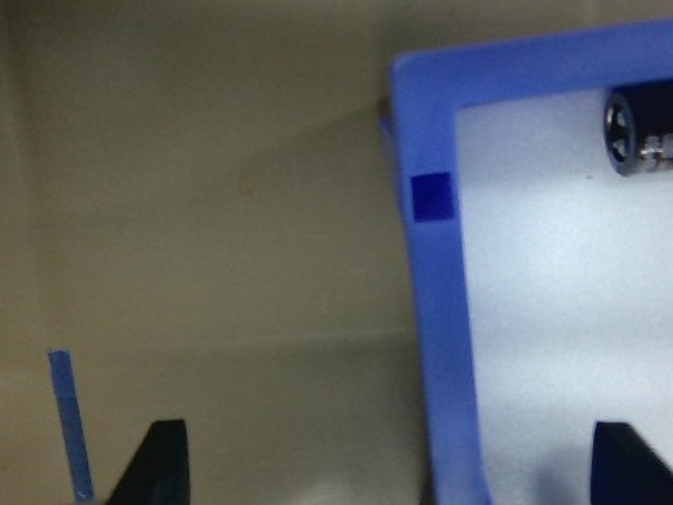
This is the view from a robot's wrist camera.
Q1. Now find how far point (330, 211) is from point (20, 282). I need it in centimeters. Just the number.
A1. 14

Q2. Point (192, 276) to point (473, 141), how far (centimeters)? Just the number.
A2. 13

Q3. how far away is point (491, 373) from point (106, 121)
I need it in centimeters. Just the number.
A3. 20

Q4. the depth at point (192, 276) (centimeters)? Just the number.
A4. 29

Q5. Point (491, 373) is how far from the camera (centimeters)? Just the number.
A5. 29

